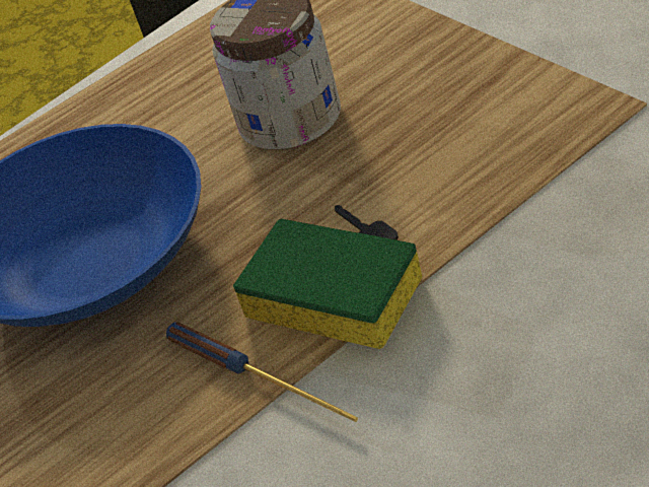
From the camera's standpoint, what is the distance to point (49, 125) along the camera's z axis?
0.916m

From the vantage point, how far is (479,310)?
679 millimetres

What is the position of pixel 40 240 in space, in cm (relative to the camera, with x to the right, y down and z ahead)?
(-20.2, -0.2, 80.4)

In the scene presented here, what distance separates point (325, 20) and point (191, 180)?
241 mm

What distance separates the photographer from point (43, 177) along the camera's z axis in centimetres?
82.5

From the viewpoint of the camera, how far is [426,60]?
0.871 metres

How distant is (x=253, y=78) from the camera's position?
77.8cm

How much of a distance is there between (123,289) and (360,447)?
0.589ft

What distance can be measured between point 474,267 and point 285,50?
19.9 cm

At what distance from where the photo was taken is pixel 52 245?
31.46 inches

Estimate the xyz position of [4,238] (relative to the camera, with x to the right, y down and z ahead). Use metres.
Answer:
(-0.226, -0.003, 0.802)

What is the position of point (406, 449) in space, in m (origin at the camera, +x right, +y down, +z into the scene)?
(0.044, 0.112, 0.618)

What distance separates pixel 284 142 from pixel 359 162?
0.190 ft

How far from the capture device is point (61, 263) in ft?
2.567

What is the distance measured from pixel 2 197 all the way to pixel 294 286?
0.845 ft

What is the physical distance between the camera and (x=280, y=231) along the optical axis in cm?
71.9

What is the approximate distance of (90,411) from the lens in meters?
0.684

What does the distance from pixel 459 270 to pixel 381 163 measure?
12.1 cm
